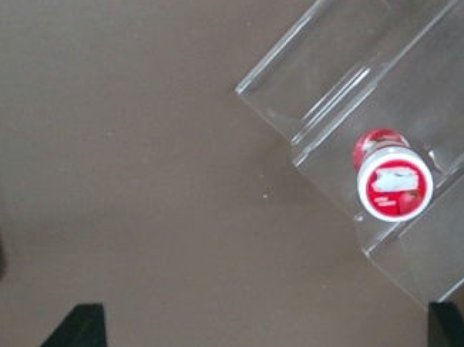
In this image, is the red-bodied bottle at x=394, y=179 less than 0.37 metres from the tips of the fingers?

Yes

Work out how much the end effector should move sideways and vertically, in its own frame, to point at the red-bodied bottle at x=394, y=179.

Right 0.075 metres, down 0.023 metres

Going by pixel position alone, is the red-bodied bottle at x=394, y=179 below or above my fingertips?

Above

